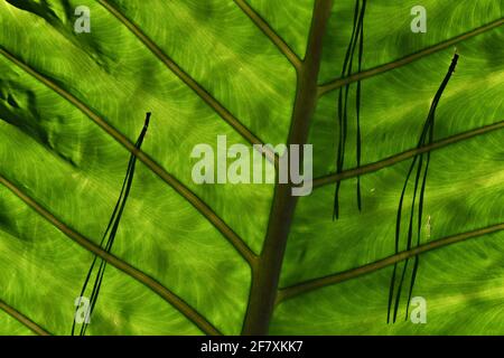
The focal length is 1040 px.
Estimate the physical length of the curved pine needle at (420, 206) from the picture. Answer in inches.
Approx. 6.7 inches.
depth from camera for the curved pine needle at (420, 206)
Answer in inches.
Approx. 25.8 inches.
